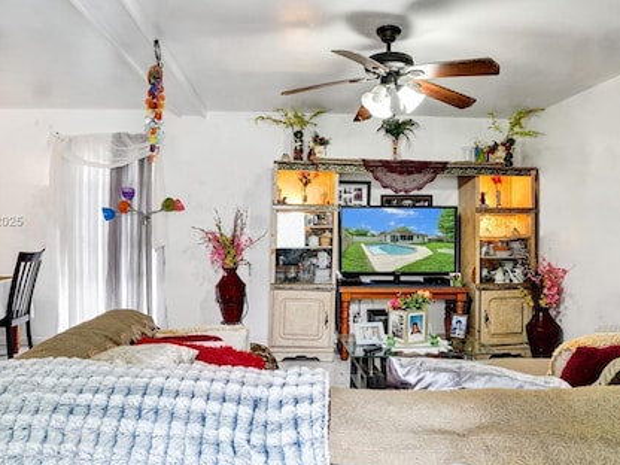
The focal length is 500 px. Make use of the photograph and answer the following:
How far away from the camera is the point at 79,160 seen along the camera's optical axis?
513 centimetres

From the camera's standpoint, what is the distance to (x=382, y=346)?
134 inches

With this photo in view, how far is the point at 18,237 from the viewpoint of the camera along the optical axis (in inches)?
207

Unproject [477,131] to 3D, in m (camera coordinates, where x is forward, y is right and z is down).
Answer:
(5.28, 1.79, -1.08)

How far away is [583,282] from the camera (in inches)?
169

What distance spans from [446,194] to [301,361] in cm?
233

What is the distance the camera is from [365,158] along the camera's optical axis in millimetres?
5154

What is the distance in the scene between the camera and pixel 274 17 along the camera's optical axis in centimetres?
282

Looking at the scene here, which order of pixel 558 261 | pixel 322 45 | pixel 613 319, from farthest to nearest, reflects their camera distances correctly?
pixel 558 261 → pixel 613 319 → pixel 322 45

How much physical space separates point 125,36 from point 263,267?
109 inches

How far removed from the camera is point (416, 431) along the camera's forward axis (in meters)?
1.11

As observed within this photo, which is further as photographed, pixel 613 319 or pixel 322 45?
pixel 613 319

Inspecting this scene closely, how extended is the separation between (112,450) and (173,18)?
250cm

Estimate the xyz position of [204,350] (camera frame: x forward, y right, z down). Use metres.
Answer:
(2.11, -0.45, 0.50)

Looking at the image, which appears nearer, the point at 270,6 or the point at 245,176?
the point at 270,6

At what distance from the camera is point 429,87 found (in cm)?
309

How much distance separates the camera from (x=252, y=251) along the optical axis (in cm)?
514

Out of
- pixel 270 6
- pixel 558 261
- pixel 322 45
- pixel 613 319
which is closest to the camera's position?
pixel 270 6

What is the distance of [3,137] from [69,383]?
505 cm

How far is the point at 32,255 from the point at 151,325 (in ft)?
7.15

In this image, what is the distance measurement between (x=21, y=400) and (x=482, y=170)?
4570 mm

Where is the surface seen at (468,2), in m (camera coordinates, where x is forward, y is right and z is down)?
(2.62, 0.85, -1.23)

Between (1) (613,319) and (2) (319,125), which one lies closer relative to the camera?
(1) (613,319)
